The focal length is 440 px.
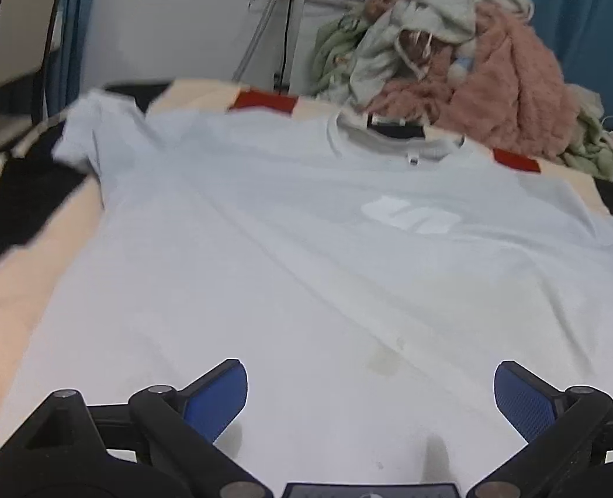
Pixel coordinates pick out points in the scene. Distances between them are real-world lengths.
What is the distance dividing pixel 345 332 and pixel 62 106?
1.873 m

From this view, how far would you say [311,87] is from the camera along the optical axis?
5.164 ft

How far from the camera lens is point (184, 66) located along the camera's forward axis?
166.4 cm

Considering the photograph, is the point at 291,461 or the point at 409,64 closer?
the point at 291,461

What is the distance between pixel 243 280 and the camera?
295mm

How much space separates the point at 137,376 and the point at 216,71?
5.526 ft

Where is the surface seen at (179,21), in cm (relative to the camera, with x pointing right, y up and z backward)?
(-55.8, 93.4, -158.0)

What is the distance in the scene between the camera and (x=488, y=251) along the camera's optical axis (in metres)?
0.375

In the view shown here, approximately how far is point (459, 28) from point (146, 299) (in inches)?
48.25

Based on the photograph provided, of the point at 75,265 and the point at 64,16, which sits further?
the point at 64,16

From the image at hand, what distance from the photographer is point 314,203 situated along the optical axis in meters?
0.407

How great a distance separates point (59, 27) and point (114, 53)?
0.973ft

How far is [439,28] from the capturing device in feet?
3.708

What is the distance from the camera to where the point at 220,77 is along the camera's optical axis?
1.680 m

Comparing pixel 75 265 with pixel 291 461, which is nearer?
pixel 291 461

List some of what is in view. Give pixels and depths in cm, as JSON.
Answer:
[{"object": "white T-shirt", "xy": [320, 252], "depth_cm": 34.3}]

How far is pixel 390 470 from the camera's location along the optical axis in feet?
0.629

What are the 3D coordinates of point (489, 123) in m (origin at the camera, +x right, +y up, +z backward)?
(0.489, 0.350, -1.079)
